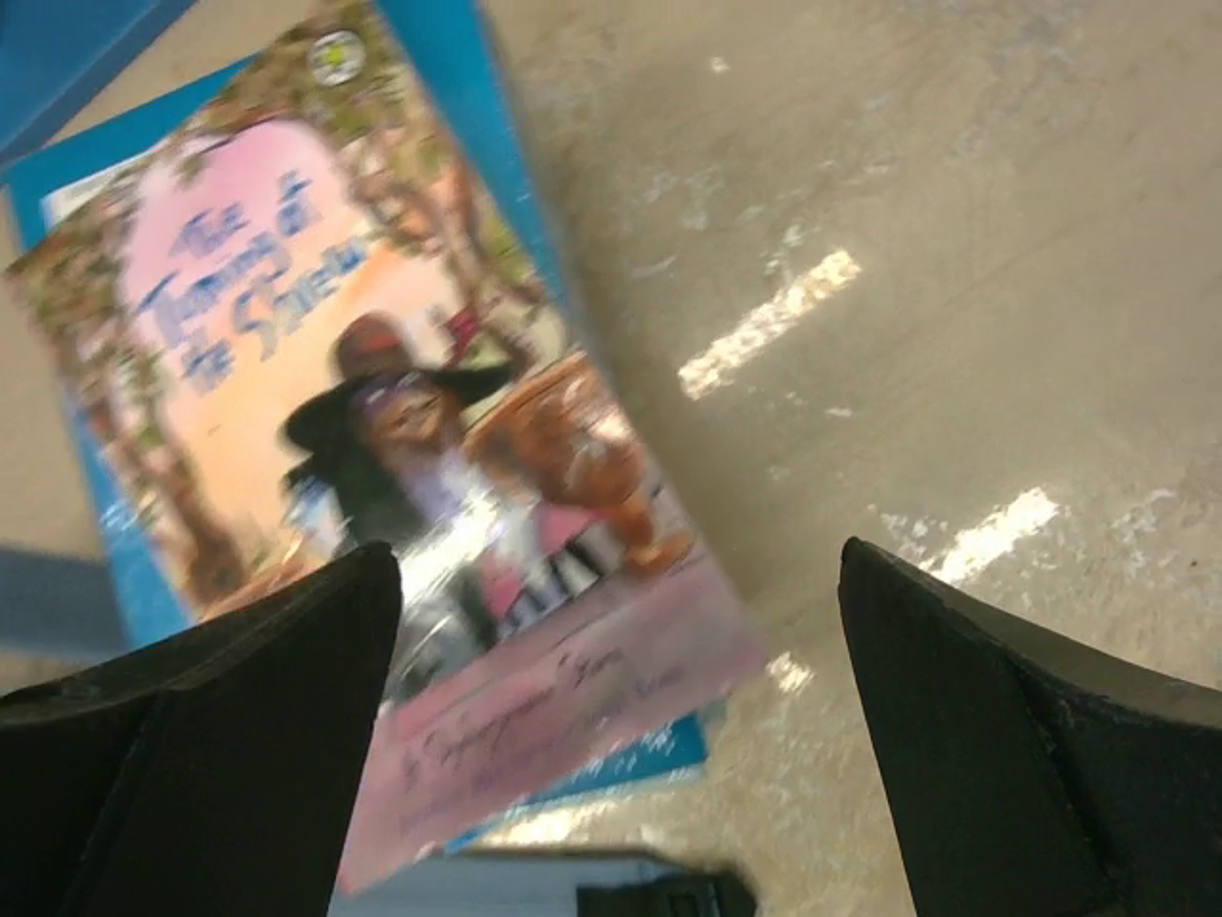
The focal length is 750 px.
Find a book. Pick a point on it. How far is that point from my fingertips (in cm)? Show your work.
Where the fingertips would meet: pixel (619, 561), depth ≈ 14.9 cm
Book: pixel (316, 352), depth ≈ 19.2 cm
Ahead = object depth - fingertip depth = 19.2 - 14.9 = 4.3 cm
Right of the fingertips ≈ -7.8 cm
Down from the fingertips ≈ -4.8 cm
Straight-line distance = √(ahead² + right² + down²) = √(4.3² + (-7.8)² + (-4.8)²) = 10.1 cm
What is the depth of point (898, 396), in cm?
28.0
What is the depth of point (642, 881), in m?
0.301
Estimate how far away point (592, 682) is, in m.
0.180
